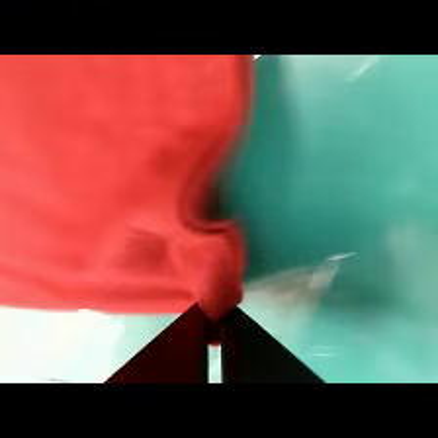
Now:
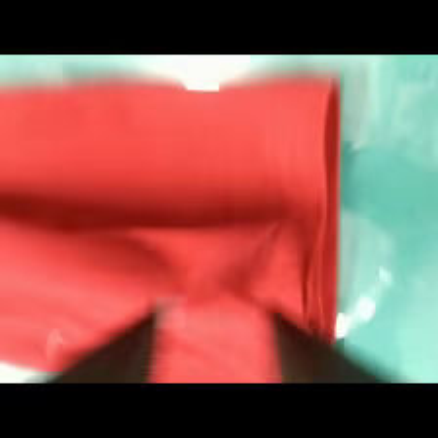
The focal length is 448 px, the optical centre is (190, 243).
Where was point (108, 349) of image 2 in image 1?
on the gripper
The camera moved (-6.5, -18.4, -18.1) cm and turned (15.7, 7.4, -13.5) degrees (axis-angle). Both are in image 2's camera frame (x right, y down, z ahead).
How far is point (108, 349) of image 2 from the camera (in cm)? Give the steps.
Same point in image 1: it moves with the camera, so can't triangulate
Depth ≈ 12.3 cm
